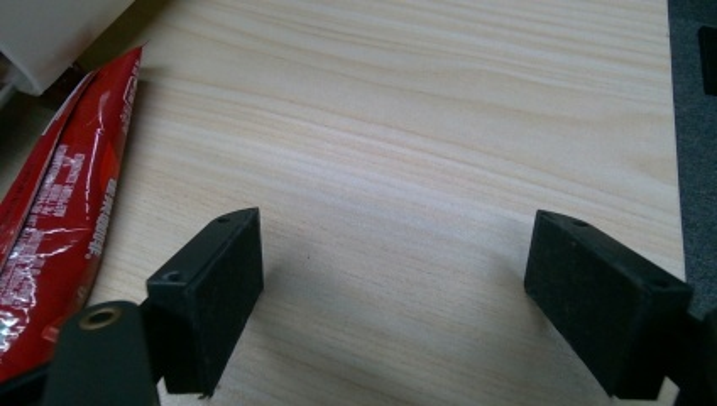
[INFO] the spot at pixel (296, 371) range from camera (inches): 3.6
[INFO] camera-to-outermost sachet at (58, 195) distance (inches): 4.1
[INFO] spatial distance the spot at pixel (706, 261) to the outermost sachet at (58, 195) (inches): 40.7
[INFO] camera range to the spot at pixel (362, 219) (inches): 4.4
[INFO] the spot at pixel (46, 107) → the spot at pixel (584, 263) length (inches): 6.8
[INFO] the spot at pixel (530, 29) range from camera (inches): 6.0
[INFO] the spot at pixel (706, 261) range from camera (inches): 29.5
